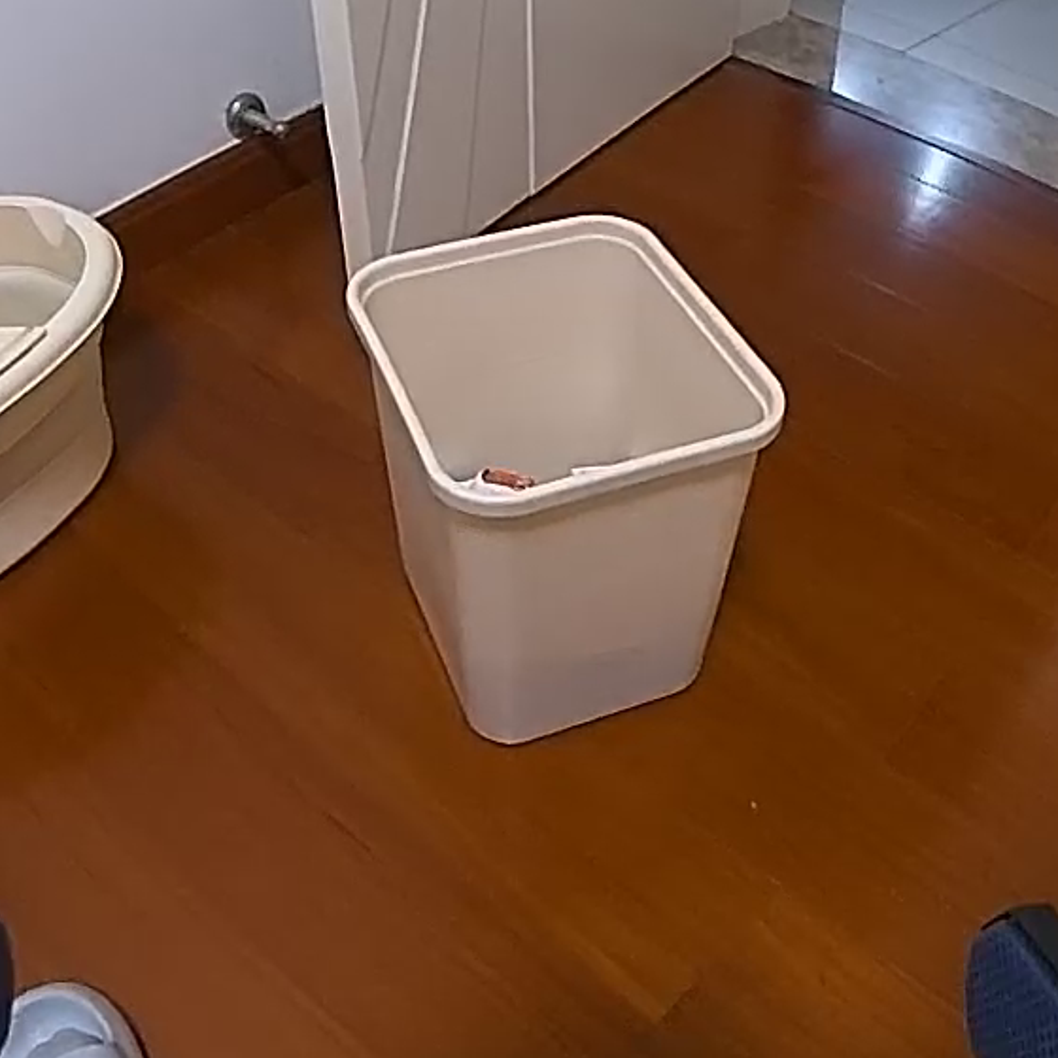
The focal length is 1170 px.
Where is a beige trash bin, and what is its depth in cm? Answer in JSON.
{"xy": [575, 507], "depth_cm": 60.0}
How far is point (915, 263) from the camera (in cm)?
115.7
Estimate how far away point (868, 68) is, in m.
1.475
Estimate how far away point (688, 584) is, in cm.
69.4
